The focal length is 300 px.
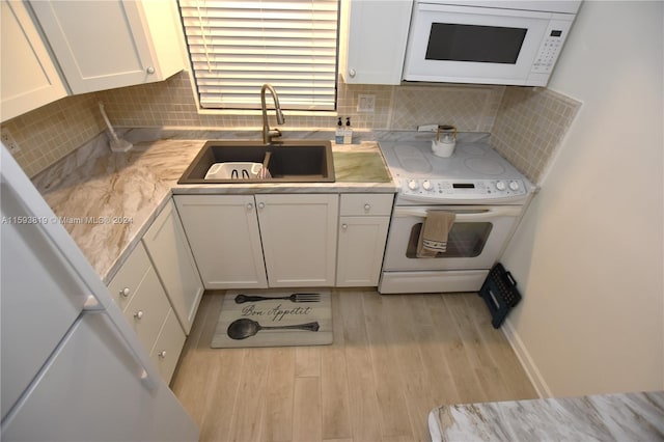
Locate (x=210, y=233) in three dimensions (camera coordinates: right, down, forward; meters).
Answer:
(-0.68, 0.07, 1.65)

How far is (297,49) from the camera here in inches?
67.6

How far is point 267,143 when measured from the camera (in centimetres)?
185

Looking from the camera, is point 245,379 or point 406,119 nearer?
point 245,379

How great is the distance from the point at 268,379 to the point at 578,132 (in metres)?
1.96

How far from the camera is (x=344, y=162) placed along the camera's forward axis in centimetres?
172

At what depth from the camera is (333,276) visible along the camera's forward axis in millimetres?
1935

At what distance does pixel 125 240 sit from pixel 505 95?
7.17 ft

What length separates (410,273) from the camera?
192 centimetres

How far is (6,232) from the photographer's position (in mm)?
479

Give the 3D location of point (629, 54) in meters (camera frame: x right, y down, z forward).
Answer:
(1.13, -0.63, 1.12)

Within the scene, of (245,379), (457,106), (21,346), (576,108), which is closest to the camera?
(21,346)

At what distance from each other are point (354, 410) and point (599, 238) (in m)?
1.37

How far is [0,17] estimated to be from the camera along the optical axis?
0.93m

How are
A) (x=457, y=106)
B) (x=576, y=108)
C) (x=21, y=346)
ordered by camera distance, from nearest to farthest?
(x=21, y=346), (x=576, y=108), (x=457, y=106)

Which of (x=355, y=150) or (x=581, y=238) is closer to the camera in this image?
(x=581, y=238)

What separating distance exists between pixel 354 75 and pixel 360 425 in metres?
1.73

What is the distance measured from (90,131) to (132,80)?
623mm

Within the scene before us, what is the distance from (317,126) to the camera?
193 centimetres

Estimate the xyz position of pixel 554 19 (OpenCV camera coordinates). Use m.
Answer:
(1.00, -0.91, 1.33)

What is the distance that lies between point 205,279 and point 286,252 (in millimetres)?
563

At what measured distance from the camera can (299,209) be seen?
1.60 metres
